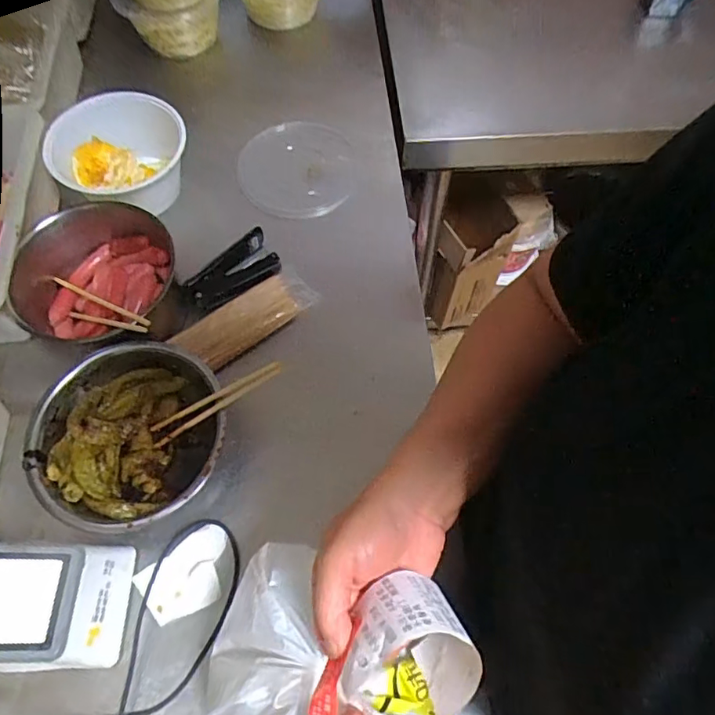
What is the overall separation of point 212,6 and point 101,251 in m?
0.420

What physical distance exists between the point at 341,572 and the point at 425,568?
0.203ft

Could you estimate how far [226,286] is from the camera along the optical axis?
626 millimetres

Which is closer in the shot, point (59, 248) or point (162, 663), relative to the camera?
point (162, 663)

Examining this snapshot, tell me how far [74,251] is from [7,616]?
39.5 centimetres

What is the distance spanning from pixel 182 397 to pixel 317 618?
1.041 feet

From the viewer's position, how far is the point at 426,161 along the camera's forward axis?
0.825 m

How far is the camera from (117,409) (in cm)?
55.1

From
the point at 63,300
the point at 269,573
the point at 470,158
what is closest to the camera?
the point at 269,573

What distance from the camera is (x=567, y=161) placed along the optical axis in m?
0.891

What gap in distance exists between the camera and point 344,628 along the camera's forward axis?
1.020 feet

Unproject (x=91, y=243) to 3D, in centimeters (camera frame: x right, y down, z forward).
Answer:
(-30.3, -13.0, 60.2)

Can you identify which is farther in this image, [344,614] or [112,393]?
[112,393]

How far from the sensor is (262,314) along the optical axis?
612mm

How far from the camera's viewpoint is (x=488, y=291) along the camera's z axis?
4.125 ft

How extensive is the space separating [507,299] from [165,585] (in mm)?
404

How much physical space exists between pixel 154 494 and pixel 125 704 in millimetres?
177

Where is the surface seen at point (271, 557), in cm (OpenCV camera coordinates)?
(-6.7, 15.6, 41.2)

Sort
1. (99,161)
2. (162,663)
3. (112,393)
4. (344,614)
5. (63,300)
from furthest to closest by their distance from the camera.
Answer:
(99,161) → (63,300) → (112,393) → (162,663) → (344,614)

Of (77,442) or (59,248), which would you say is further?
(59,248)

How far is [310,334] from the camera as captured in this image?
638mm

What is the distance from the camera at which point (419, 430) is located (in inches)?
14.81

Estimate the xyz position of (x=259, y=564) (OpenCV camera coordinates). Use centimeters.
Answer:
(-7.7, 16.3, 41.6)
